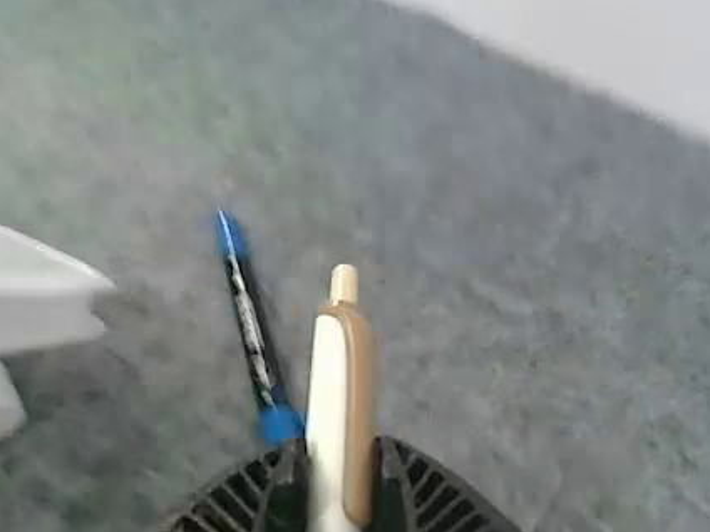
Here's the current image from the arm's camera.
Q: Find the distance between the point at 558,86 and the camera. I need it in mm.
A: About 441 mm.
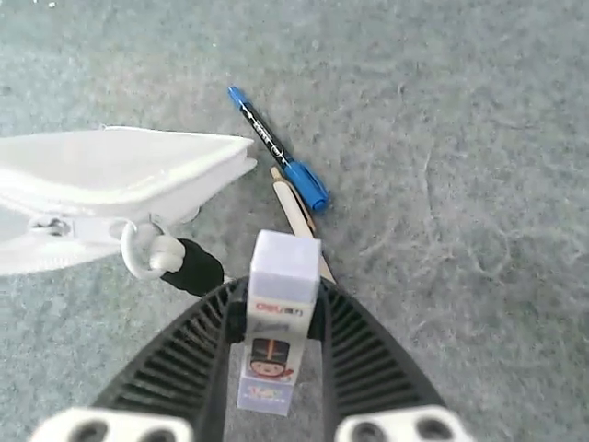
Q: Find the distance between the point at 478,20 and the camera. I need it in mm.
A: About 355 mm.
